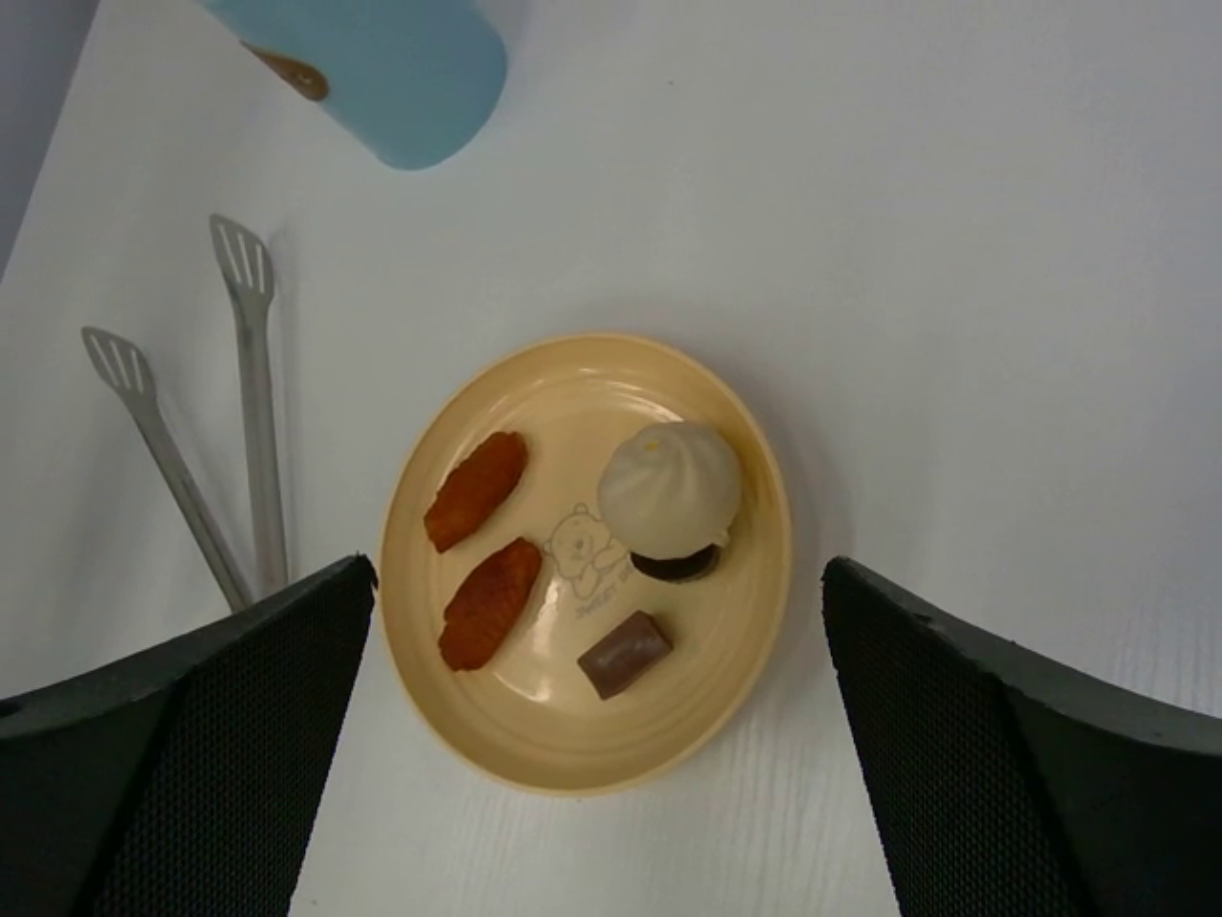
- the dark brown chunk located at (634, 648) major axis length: 36 millimeters
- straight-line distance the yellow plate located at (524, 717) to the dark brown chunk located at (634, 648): 68 millimeters
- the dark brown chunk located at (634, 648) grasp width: 21 millimeters
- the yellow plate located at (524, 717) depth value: 333 millimeters
